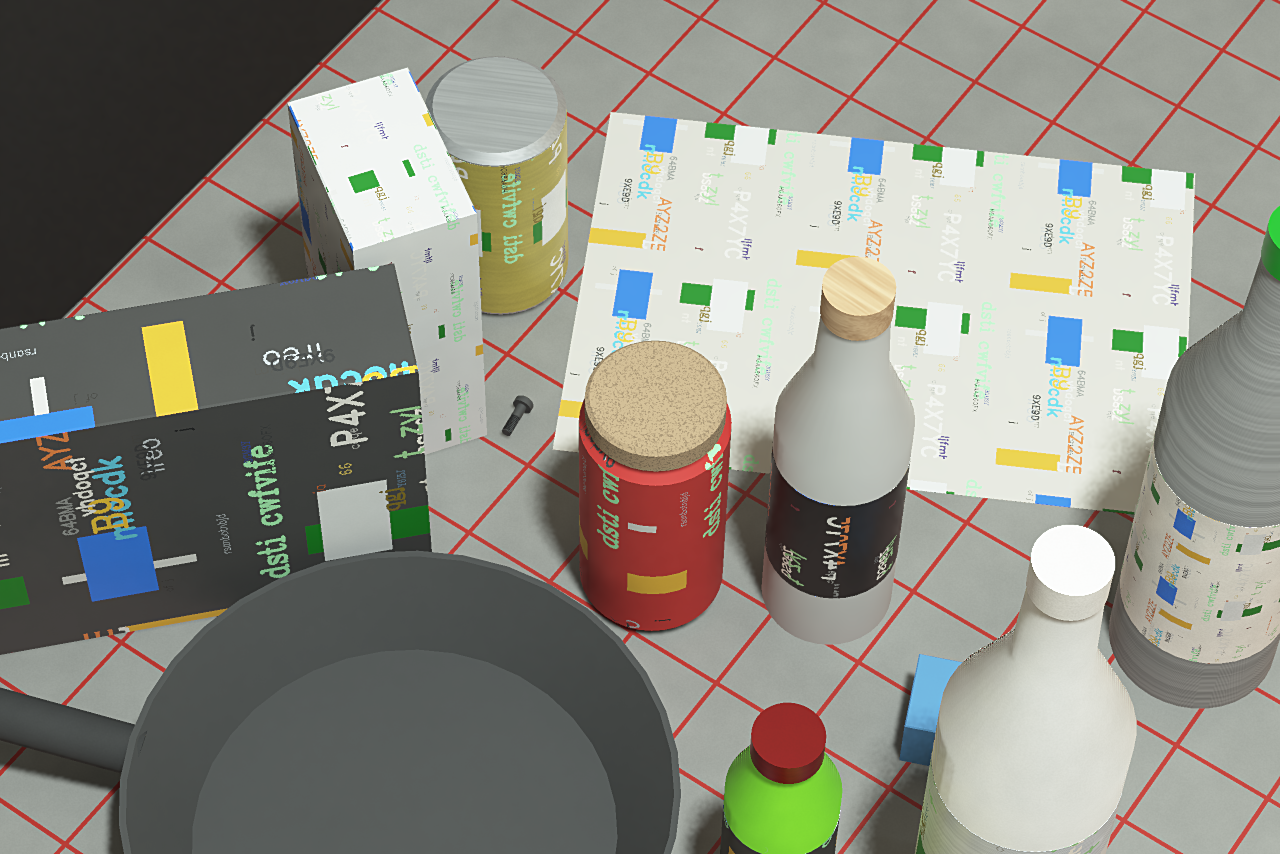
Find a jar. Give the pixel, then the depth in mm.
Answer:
[653,485], 1421 mm

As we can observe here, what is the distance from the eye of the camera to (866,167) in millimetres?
1682

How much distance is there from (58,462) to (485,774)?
0.775ft

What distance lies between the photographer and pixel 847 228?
5.444 ft

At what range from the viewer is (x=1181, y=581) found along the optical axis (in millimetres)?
1429

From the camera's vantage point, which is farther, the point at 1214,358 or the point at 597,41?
the point at 597,41

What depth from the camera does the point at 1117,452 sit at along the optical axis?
158.4 cm

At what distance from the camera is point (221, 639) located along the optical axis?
147.6 cm

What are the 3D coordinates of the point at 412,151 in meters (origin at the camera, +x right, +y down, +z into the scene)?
(-0.100, -0.121, 1.464)

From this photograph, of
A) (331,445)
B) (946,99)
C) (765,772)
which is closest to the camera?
(765,772)

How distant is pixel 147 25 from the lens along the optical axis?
1868 mm

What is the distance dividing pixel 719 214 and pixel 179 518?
0.350 m

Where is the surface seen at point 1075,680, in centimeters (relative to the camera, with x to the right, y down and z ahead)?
(16.1, 9.4, 123.4)

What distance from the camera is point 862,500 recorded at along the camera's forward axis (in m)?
1.426

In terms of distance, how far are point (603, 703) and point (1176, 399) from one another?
0.293 meters

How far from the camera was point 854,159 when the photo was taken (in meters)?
1.685

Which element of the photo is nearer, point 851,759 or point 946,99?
point 851,759

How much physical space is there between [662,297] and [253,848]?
13.92 inches

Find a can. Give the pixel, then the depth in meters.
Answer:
[509,173], 1.534 meters
